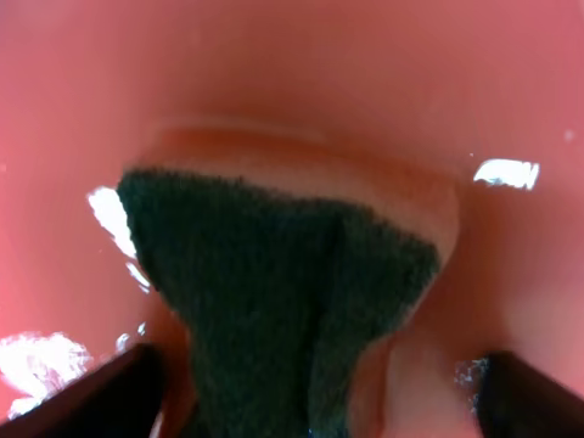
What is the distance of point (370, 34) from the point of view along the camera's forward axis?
0.212 feet

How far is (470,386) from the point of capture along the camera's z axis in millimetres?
89

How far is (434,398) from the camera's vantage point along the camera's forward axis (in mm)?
91

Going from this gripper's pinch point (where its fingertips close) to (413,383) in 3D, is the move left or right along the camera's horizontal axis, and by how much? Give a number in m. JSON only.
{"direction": "right", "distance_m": 0.023}

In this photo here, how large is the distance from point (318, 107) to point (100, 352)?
7.7cm

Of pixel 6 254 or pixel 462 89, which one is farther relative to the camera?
pixel 6 254

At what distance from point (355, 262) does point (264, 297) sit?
17 millimetres

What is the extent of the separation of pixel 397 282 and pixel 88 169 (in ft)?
0.205

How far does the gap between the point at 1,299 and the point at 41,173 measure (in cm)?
3.5

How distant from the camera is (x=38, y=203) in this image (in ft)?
0.274

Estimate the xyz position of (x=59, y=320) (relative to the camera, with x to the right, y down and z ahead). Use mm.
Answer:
(-54, 24, 95)

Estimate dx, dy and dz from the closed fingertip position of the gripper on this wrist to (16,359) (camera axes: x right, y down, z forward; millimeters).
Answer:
(-73, 0, 6)

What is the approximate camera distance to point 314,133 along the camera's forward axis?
72mm

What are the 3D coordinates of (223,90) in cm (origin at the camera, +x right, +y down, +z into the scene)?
(-1.2, -2.3, 7.1)

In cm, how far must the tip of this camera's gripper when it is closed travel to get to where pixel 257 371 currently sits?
2.6

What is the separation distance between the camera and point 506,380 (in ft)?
0.247

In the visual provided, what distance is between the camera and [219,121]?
0.073 meters

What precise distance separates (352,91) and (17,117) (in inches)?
2.45

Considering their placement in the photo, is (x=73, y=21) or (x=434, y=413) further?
(x=434, y=413)

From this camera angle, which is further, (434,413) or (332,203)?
(434,413)

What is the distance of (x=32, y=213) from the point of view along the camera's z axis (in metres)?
0.085

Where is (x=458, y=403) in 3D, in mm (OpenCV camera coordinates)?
(40, 44, 91)

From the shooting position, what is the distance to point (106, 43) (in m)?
0.070

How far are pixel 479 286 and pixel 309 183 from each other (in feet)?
0.142
